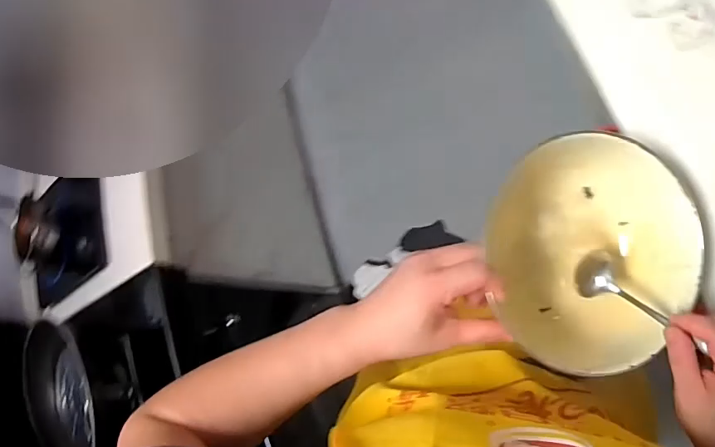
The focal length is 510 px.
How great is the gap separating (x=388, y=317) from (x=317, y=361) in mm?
70

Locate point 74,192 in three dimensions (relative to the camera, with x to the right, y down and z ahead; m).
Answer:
(-0.669, -0.044, 1.063)

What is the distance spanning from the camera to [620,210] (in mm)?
450

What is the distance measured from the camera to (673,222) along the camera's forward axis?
0.396m

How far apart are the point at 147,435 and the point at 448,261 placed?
28.0cm

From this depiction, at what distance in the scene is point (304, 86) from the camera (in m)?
1.756

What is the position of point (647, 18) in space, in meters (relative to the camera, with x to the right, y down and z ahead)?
(0.318, -0.228, 0.471)

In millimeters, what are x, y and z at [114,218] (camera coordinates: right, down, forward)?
(-550, 7, 1057)

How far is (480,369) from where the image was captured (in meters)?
0.400

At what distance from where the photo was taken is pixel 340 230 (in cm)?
167.7

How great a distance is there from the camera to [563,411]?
35.2 cm

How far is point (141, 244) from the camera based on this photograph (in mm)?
991

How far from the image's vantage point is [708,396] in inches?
11.87

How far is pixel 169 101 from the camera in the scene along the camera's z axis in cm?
116.3
